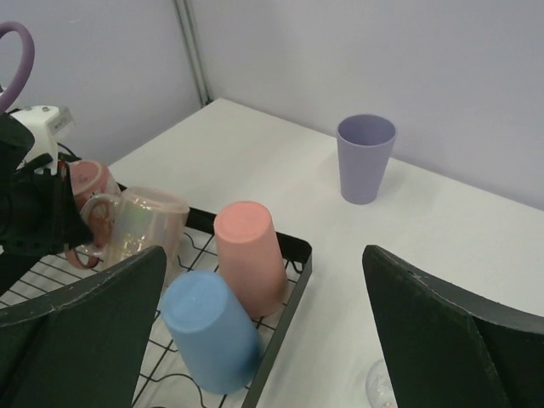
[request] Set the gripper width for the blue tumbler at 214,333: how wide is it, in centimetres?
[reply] 6.9 cm
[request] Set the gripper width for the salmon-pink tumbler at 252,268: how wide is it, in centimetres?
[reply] 7.1 cm
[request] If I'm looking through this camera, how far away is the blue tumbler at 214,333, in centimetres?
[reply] 28.4 cm
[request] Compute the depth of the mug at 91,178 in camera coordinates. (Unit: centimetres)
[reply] 44.9 cm
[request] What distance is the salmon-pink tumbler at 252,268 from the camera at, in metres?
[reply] 0.362 m
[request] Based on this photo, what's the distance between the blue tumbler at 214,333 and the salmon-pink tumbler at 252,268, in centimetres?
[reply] 9.3 cm
